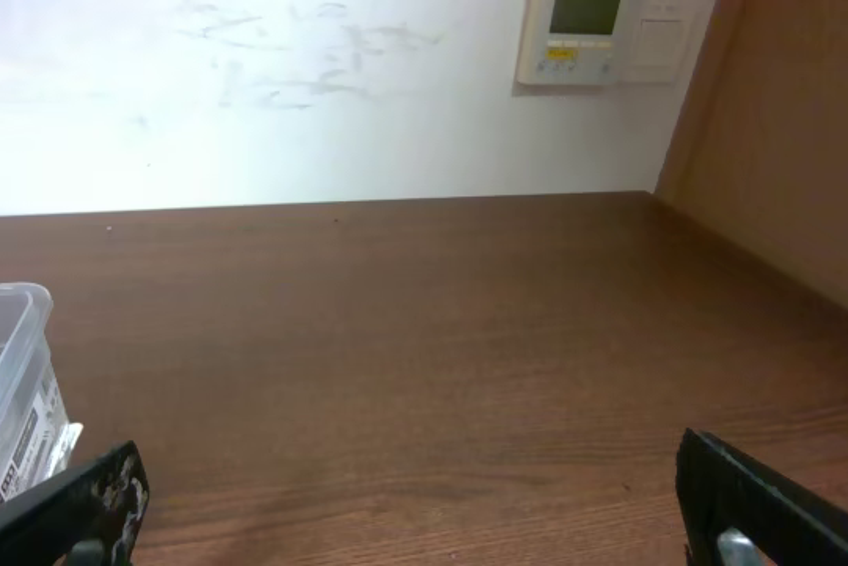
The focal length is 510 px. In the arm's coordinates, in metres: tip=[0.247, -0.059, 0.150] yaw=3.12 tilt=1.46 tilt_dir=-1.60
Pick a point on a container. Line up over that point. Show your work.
Container: at (8, 453)
Where the gripper would land: below the picture
Error right in the picture ≈ -0.155 m
Error up in the picture ≈ 0.080 m
Picture right, in the arm's axes = (cos(yaw), sin(yaw)) = (cos(3.12), sin(3.12)) = (-1.000, 0.022)
Picture up, in the arm's axes = (-sin(yaw), cos(yaw)) = (-0.022, -1.000)
Move = error right × picture right + error up × picture up = -0.155 × (-1.000, 0.022) + 0.080 × (-0.022, -1.000) = (0.153, -0.083) m
Goal = tip + move = (0.247, -0.059) + (0.153, -0.083) = (0.400, -0.142) m
Distance to move = √(0.153² + (-0.083)²) = 0.174 m
Lined up before moving (within 0.02 m)? 0.174 ≥ 0.02, so no
